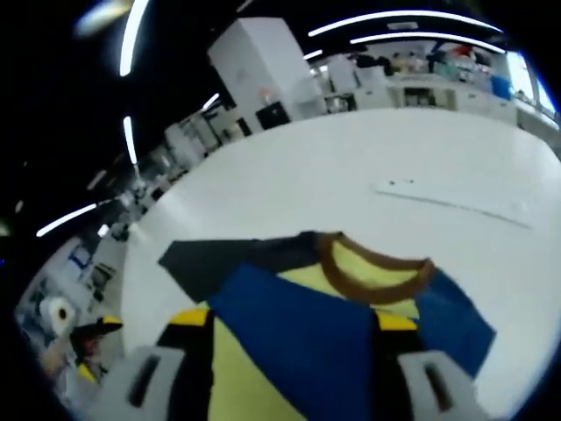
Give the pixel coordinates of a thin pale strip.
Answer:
[456, 203]

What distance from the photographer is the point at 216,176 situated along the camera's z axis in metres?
0.772

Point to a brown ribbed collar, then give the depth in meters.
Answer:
[372, 272], 0.179 meters

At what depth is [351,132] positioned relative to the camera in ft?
1.677

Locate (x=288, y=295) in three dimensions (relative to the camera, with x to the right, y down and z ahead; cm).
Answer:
(0.0, 7.8, 20.1)

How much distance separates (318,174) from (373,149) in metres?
0.154

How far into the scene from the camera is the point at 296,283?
0.686 ft

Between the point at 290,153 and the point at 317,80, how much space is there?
6.709 feet

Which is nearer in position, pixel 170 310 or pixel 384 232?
pixel 384 232

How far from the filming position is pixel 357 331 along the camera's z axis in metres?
0.141

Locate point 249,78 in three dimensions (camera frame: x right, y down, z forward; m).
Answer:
(-0.576, -2.163, 1.986)

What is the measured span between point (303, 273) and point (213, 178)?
2.365 feet

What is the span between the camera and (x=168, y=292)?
1.006 feet

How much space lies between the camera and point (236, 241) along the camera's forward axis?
0.330 metres

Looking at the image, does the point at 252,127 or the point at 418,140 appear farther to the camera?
the point at 252,127

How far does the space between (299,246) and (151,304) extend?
36.1 cm

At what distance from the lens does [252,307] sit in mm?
206

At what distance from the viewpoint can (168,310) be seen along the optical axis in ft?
0.882

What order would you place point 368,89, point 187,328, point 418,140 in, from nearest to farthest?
point 187,328, point 418,140, point 368,89
